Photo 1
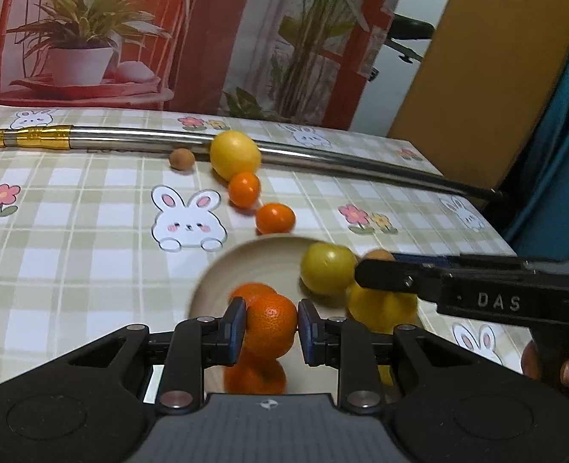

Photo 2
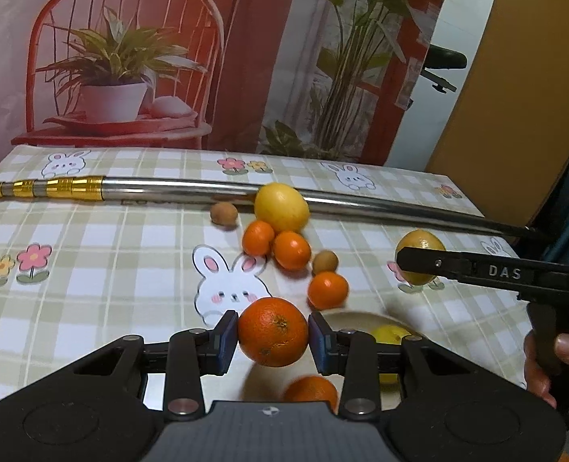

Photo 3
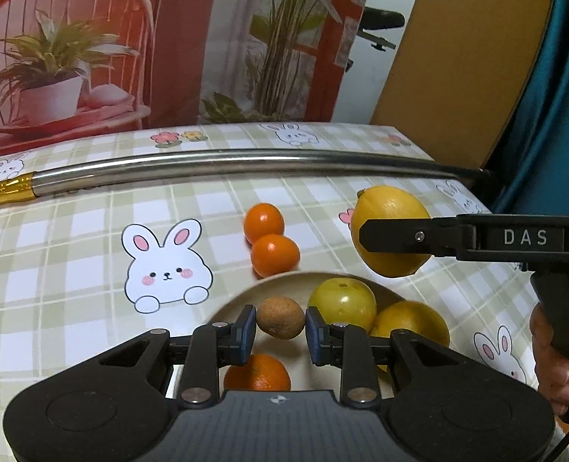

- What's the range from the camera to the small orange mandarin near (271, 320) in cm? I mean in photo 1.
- Somewhere near 13.0 centimetres.
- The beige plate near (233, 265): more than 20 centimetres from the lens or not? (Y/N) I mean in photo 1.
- Y
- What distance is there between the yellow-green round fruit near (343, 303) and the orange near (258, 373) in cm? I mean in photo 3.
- Straight line: 6.1 centimetres.
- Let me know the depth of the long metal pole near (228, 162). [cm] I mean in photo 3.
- The camera is 29.0 centimetres from the long metal pole near (228, 162).
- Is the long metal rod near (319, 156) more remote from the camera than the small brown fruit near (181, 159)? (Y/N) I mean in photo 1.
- Y
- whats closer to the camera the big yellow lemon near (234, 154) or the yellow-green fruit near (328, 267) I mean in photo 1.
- The yellow-green fruit.
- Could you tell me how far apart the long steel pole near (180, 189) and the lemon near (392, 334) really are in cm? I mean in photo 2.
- My estimate is 25.1 centimetres.
